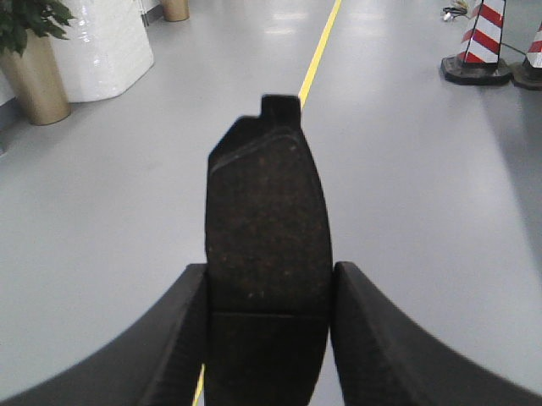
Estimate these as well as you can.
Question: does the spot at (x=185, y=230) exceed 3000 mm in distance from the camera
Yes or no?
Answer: No.

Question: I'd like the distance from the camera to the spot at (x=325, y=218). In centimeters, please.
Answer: About 12.2 cm.

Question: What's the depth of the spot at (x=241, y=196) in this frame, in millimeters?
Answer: About 125 mm.

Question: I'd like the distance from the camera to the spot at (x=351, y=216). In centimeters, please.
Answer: About 146.6 cm.

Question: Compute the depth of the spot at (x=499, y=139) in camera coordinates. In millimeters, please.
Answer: About 2031 mm.

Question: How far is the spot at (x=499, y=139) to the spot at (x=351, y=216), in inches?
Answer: About 41.4 in.

